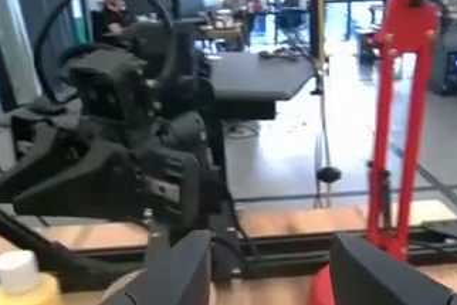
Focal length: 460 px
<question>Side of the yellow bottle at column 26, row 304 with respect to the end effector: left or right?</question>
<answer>left</answer>
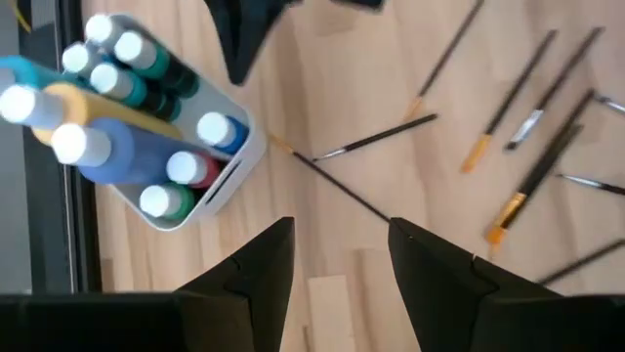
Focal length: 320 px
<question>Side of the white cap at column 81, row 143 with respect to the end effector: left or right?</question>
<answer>left</answer>
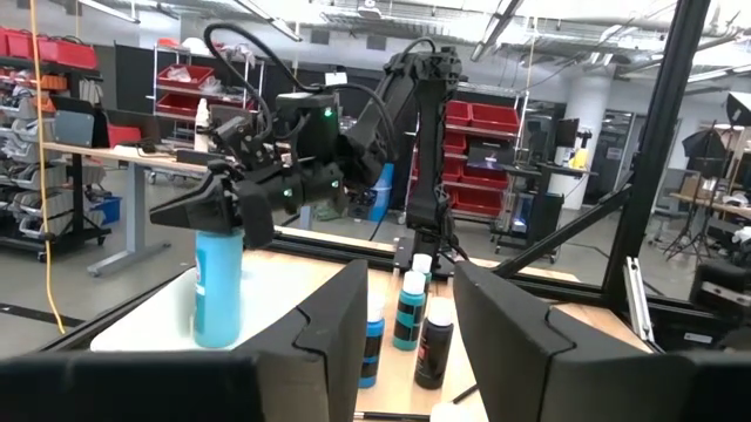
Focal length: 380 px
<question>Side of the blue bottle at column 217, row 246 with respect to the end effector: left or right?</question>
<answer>left</answer>
